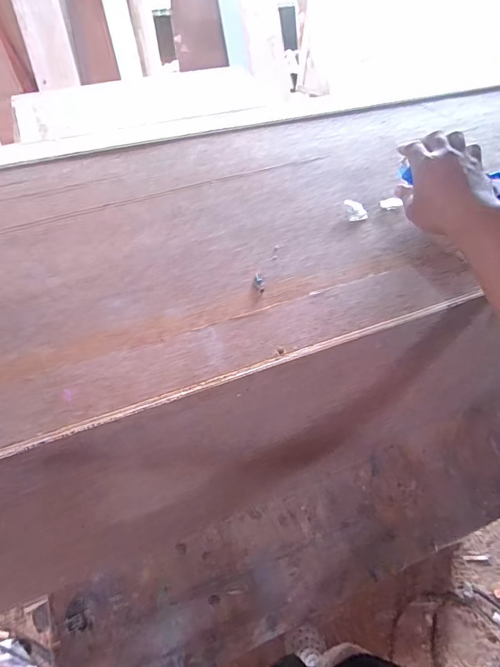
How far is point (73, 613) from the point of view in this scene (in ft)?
2.148

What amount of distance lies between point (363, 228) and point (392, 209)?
6.8cm

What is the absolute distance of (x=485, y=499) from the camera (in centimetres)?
78.6

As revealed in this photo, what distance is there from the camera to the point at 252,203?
57.7 cm

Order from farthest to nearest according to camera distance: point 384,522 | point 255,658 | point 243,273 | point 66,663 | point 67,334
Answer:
1. point 255,658
2. point 384,522
3. point 66,663
4. point 243,273
5. point 67,334

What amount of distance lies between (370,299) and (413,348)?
0.314ft

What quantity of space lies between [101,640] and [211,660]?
0.181 metres

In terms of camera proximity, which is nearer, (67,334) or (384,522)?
(67,334)

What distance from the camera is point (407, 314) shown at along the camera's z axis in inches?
17.06

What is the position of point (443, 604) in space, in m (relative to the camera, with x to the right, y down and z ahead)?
(0.676, 0.951, 1.374)

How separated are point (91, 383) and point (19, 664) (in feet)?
4.577

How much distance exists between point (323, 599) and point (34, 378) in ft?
2.045

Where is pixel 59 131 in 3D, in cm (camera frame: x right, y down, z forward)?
(-87.2, -92.4, 179.1)

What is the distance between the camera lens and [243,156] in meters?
0.663

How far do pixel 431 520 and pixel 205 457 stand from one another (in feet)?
1.722

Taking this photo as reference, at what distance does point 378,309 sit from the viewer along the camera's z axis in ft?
1.446

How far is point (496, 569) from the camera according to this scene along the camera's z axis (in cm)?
147.5

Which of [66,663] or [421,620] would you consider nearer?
[66,663]

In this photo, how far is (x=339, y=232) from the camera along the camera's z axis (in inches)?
21.07

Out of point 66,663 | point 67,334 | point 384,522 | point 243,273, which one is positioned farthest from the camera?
point 384,522

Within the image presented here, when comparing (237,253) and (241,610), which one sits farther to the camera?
(241,610)

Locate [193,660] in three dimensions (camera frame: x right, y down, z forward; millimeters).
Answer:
(-90, 522, 627)

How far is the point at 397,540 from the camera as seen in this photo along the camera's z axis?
736 millimetres
